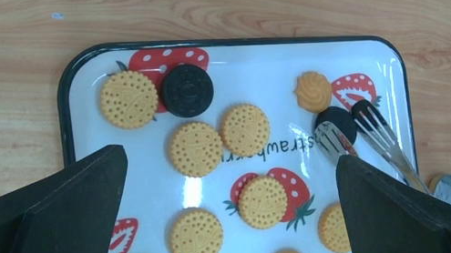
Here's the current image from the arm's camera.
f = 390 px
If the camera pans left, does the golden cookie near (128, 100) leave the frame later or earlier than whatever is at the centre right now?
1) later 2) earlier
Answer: 1)
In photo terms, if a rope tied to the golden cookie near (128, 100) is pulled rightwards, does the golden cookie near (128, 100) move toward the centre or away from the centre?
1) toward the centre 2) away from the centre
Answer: 1)
